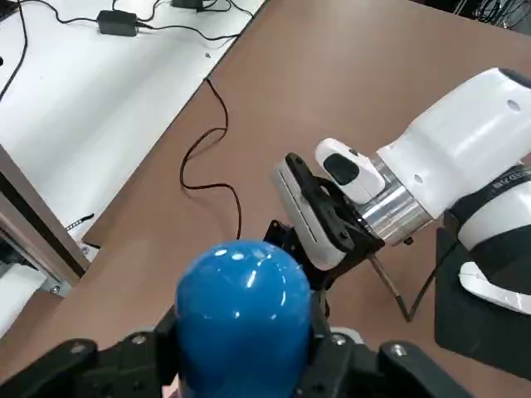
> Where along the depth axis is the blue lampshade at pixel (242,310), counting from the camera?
4.3 inches
